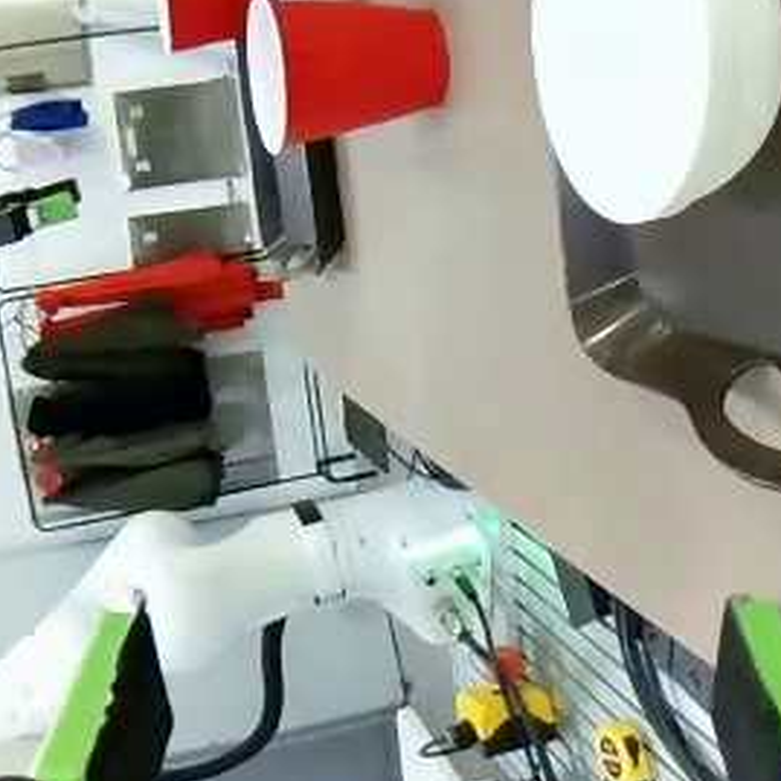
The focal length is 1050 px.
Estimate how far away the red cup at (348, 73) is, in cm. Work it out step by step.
Real size ≈ 7.8 cm
Edge pixels: (348, 1), (348, 132)
Size in the image = 132 − 1 = 131 px
Distance = focal length × real size ÷ size in the image = 1050 × 7.8 ÷ 131 = 62.5 cm
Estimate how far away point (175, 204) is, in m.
4.213
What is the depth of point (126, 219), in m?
4.148
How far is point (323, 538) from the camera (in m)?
1.076
